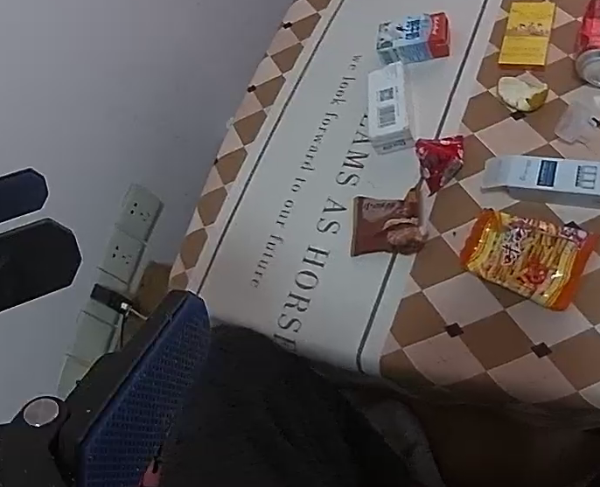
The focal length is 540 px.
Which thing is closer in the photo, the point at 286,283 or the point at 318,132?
the point at 286,283

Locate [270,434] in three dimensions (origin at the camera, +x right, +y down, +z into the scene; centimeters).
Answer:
(-3.4, 17.6, 48.0)

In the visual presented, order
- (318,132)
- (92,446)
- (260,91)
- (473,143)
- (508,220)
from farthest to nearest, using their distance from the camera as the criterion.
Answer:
(260,91), (318,132), (473,143), (508,220), (92,446)

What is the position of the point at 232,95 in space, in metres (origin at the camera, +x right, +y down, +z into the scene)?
(-0.160, -0.323, 1.179)

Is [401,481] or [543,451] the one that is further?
[543,451]

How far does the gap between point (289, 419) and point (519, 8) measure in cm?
52.6

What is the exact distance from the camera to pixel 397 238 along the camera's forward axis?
514 mm

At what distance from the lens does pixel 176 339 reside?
10.7 cm

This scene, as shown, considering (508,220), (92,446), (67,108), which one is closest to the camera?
(92,446)

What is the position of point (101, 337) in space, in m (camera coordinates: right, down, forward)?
(-0.384, 0.187, 0.974)

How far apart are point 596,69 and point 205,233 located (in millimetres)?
487

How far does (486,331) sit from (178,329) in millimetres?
401

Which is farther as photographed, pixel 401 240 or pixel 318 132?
pixel 318 132

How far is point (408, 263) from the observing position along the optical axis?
0.522m

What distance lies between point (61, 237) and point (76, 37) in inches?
33.28

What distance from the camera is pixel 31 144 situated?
0.815 metres

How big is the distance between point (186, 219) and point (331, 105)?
0.571 metres

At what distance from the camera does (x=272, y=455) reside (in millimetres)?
466

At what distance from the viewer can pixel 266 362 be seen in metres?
0.532

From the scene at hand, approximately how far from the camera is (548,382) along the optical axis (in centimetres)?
41.4

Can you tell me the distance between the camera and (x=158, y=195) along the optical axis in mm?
1066

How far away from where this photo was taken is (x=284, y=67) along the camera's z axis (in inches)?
28.47

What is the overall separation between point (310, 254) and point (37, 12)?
0.611m
